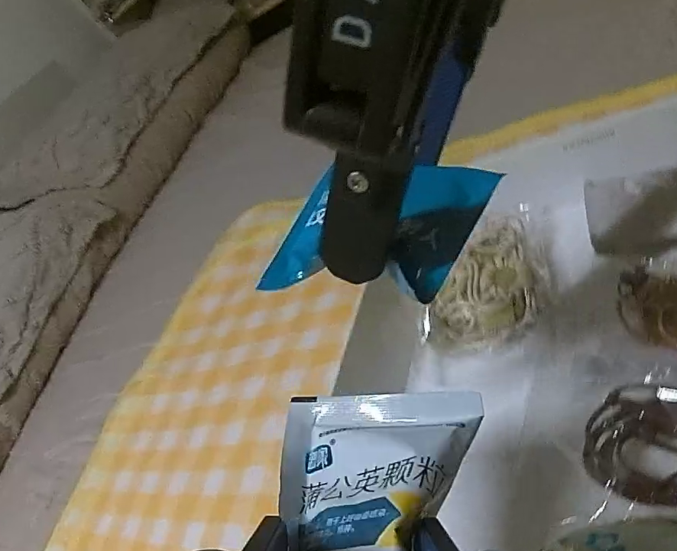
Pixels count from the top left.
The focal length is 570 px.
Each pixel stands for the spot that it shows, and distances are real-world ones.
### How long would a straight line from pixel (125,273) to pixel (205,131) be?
Pixel (125,273) and pixel (205,131) sit about 40.8 cm from each other.

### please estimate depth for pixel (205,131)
The camera sees pixel (205,131) at a depth of 111.1 cm.

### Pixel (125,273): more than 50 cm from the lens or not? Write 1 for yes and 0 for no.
1

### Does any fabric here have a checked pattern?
Yes, there is a yellow and white checked cloth.

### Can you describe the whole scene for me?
A white sachet printed with Chinese characters is held at the bottom of the view, and beyond it another black gripper arm grasps a blue packet. Below them are a yellow and white checked cloth and a white surface with clear bags, one holding pale, noodle-like strands and others holding brown items. A greyish-brown, plush-looking fabric lies along the left side.

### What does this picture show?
A black gripper arm holds a blue packet above a table with a checked cloth, while a white sachet with Chinese writing sits between the jaws at the bottom edge.

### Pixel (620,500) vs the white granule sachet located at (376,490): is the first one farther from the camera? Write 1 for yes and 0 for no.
1

